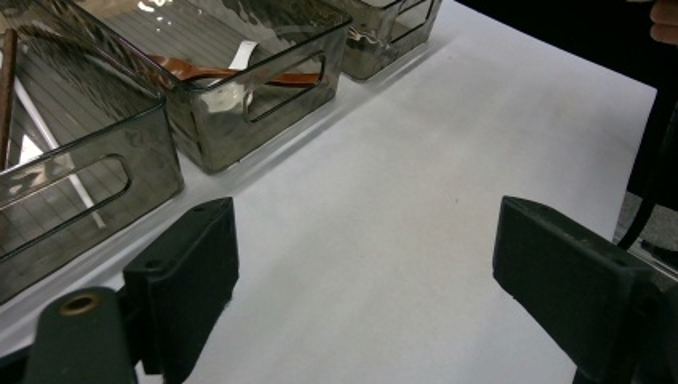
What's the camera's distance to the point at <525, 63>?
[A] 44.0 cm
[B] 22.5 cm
A

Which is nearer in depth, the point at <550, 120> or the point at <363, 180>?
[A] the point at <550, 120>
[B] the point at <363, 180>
B

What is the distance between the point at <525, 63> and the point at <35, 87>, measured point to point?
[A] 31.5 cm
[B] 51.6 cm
B

